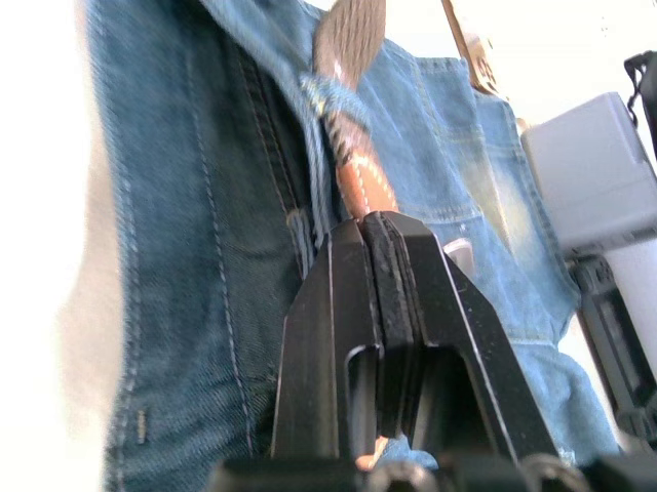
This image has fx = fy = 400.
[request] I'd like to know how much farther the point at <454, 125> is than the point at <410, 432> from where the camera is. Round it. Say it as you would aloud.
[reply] Twenty-four centimetres.
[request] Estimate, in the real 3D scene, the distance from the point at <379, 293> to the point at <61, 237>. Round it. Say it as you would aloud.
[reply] Nine centimetres.
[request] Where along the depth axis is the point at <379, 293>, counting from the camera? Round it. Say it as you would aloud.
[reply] Six centimetres.
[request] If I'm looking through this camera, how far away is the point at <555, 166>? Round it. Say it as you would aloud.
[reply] Forty centimetres.
